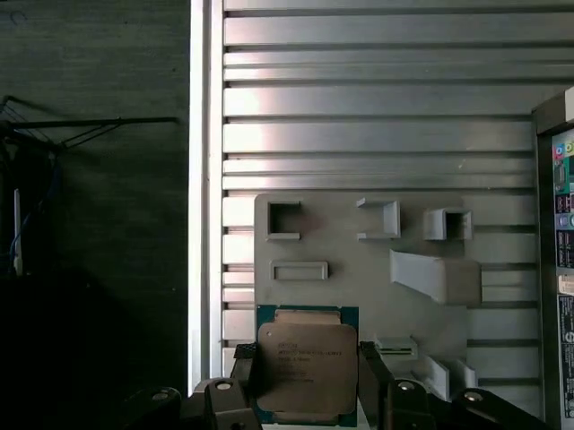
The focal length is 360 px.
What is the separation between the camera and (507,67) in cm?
37.9

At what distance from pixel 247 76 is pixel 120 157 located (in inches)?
40.20

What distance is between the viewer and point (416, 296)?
0.366 metres

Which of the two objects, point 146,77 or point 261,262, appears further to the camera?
point 146,77

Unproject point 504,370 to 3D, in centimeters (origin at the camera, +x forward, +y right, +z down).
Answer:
(36.5, 22.8, 15.8)

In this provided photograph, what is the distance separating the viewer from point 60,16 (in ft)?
4.261

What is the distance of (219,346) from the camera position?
0.374m

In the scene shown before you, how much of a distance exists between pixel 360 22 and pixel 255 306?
12.87 inches

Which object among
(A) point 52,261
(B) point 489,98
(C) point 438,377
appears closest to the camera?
(C) point 438,377

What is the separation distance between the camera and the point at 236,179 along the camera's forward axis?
383 millimetres

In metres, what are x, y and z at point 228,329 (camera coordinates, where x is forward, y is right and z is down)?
(0.375, -0.060, 0.117)

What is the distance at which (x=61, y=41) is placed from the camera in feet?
4.241

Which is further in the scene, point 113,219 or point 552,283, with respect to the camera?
point 113,219

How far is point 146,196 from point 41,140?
35.3cm

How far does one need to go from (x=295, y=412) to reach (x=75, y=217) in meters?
1.316

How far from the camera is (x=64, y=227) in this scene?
123.4cm

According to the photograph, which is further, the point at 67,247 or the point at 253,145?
the point at 67,247

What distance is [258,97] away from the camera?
38.5 centimetres

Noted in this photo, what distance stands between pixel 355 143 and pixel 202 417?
0.326 m

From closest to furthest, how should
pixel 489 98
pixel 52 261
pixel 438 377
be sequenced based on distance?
pixel 438 377 → pixel 489 98 → pixel 52 261

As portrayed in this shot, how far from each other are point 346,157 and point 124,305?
1.106m

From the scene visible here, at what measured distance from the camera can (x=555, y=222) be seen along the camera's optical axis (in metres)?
0.351

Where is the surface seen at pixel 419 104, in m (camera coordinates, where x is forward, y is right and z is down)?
(0.380, 0.144, -0.123)
